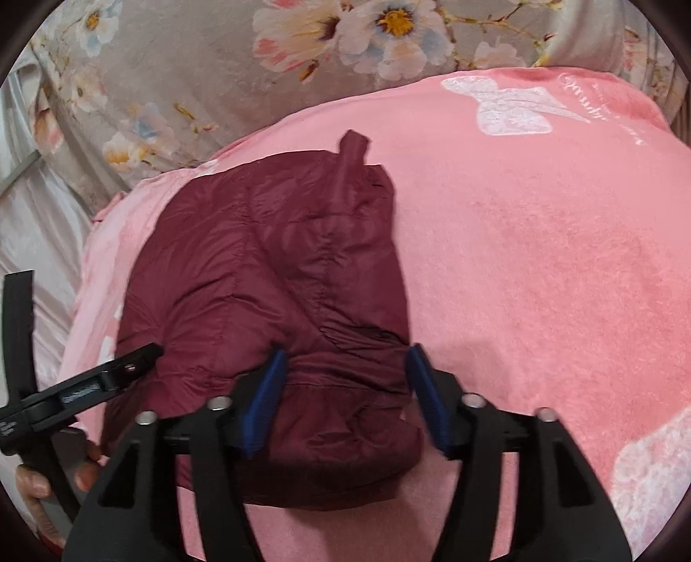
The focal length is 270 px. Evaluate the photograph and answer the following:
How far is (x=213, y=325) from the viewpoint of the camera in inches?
5.28

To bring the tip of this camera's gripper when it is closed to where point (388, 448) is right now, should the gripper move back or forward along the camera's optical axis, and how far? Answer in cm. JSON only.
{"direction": "back", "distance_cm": 3.1}

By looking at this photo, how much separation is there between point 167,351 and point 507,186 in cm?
29.7

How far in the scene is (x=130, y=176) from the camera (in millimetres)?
540

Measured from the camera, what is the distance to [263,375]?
9.1cm

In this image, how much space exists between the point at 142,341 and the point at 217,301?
9.5 centimetres

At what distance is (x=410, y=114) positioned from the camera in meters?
0.328

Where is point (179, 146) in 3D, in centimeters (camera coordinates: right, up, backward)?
(-41.6, 33.5, -51.1)

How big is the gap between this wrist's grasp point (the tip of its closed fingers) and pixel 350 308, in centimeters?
2.3

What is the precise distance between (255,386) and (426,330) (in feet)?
0.348

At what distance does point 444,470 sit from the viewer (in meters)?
0.100

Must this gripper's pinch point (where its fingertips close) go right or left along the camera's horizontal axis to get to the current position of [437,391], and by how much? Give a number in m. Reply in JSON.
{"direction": "right", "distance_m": 0.030}

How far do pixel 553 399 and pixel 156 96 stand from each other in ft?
2.452

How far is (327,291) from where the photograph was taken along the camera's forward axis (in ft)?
0.455

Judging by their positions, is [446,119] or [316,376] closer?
[316,376]

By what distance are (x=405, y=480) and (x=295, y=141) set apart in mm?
450

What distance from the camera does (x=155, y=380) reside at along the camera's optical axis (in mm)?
134

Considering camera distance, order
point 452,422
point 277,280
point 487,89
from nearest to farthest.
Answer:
point 452,422
point 277,280
point 487,89

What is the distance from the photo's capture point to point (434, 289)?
16.8 centimetres

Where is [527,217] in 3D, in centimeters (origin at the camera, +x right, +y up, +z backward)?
(14.1, 4.9, -16.8)

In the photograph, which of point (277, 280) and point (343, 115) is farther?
point (343, 115)

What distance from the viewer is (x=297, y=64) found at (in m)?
0.370

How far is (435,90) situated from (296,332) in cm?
49.5

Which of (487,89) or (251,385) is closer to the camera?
(251,385)

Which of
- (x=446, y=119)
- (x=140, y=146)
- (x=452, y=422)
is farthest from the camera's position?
(x=140, y=146)

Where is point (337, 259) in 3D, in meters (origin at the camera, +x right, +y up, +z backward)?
(-0.004, 0.012, -0.142)

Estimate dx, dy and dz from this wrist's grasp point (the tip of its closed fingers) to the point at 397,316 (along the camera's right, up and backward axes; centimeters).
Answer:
(2.7, 1.8, -0.8)
